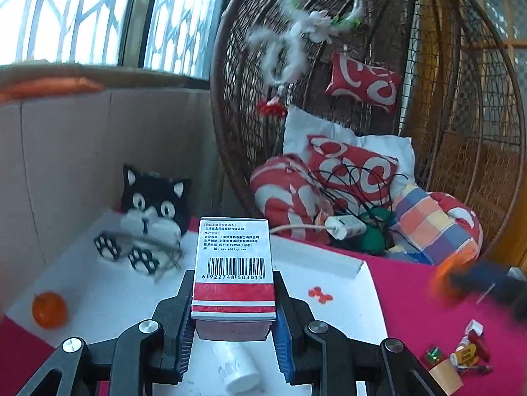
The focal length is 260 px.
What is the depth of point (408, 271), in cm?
44.9
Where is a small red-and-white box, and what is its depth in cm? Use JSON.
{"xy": [233, 288], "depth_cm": 9.7}
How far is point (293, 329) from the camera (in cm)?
7.8
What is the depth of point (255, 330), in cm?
9.7
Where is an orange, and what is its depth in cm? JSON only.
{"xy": [49, 309], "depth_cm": 22.2}
